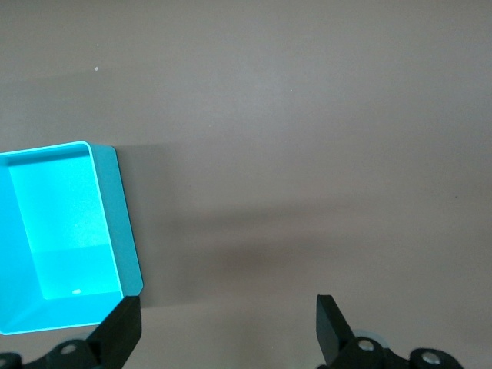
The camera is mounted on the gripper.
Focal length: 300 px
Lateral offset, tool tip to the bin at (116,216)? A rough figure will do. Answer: Left by 0.23 meters.
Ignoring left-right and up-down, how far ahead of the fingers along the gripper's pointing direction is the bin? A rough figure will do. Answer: ~0.37 meters.
